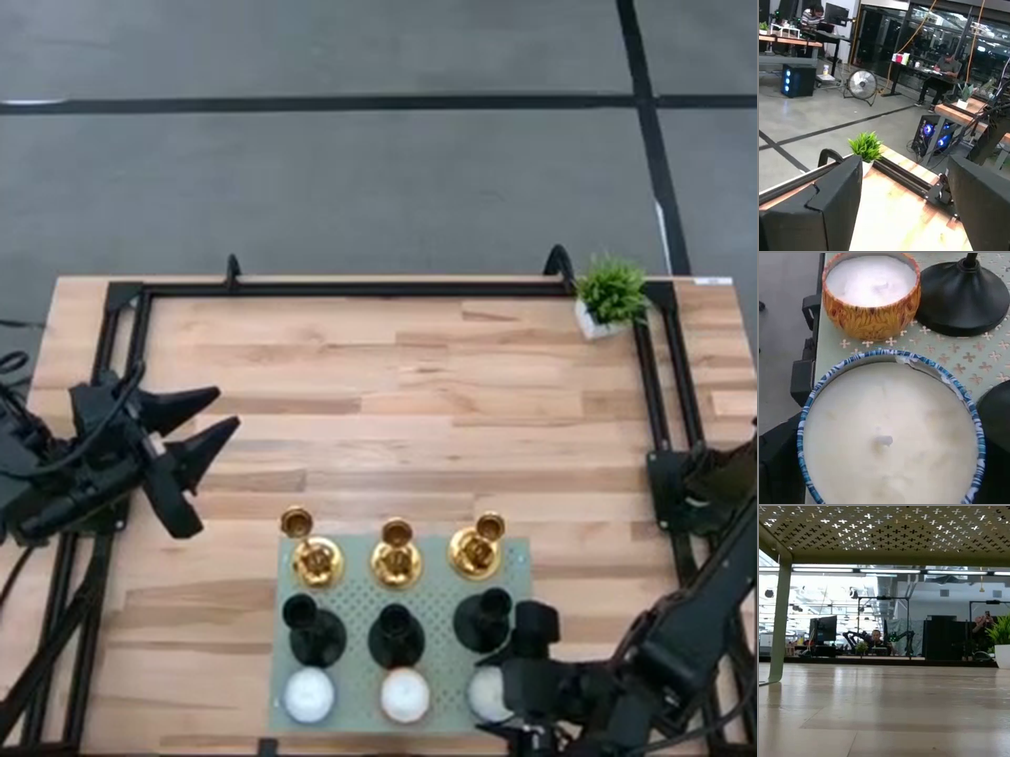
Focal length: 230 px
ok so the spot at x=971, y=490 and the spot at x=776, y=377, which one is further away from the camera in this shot the spot at x=776, y=377
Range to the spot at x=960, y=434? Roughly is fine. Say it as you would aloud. seven centimetres
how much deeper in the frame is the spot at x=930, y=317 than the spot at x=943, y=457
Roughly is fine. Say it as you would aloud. eight centimetres
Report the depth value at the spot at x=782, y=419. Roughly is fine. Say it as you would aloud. one hundred twelve centimetres
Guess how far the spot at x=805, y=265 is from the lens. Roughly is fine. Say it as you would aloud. one hundred seventy centimetres
